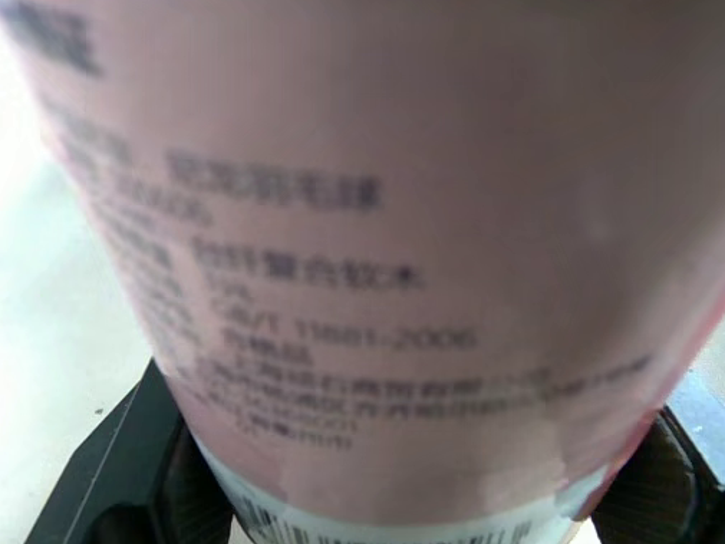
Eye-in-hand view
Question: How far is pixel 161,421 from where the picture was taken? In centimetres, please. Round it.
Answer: roughly 6 centimetres

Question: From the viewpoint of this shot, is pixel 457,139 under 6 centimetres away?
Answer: yes

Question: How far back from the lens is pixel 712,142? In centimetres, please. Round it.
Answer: roughly 4 centimetres

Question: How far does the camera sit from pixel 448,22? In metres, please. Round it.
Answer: roughly 0.03 metres

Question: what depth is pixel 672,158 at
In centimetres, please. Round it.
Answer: roughly 4 centimetres

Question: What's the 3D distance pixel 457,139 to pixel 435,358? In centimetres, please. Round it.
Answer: roughly 2 centimetres

